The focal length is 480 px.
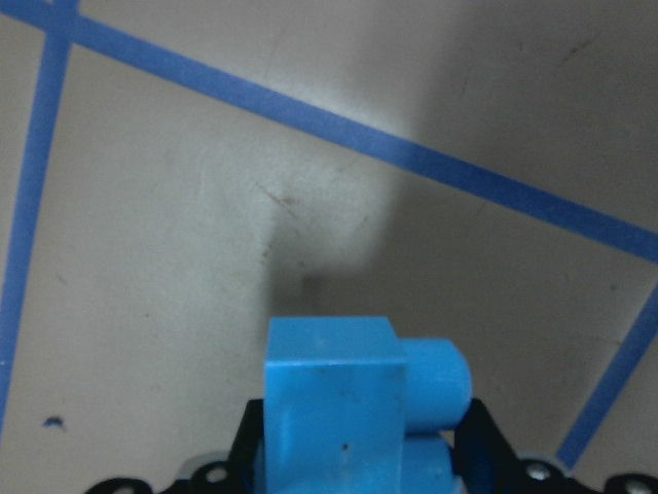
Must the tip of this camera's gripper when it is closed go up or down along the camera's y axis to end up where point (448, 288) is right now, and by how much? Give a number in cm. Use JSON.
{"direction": "up", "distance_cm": 4.2}

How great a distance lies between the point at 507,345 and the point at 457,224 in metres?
0.053

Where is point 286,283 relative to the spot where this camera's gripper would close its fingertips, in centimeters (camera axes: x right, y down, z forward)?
(-3.0, -4.4, 2.8)

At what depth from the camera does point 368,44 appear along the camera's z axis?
0.163 m

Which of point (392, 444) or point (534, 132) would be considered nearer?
point (392, 444)

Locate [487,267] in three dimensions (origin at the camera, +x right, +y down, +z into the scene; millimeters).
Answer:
(59, 7, 180)

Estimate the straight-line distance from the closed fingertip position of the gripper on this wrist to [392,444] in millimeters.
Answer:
35

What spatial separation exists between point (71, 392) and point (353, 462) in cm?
14.5

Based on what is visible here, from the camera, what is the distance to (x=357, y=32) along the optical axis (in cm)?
16.3

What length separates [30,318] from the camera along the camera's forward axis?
20.0 cm

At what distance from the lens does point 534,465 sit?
11.1cm

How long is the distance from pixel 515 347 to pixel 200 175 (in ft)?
0.455

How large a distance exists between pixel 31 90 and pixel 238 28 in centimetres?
8.1

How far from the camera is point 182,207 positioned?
0.183 m

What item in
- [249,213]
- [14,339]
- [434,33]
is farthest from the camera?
[14,339]

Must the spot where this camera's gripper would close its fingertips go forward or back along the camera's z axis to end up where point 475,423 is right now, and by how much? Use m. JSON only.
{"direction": "back", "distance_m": 0.024}

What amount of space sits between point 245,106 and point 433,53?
2.69 inches

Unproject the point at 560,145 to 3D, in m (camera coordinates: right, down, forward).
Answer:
(0.080, -0.036, 0.167)

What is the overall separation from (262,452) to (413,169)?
0.106 metres

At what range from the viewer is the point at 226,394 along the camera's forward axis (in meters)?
0.203

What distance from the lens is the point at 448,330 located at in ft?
0.616

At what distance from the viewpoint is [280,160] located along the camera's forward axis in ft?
0.577

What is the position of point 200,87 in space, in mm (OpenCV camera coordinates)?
(-47, -58, 171)

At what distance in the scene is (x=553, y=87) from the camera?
163 millimetres

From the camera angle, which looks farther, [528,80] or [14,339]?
[14,339]

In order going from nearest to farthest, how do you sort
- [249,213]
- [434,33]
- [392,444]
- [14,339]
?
[392,444] < [434,33] < [249,213] < [14,339]

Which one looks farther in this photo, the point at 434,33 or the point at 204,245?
the point at 204,245
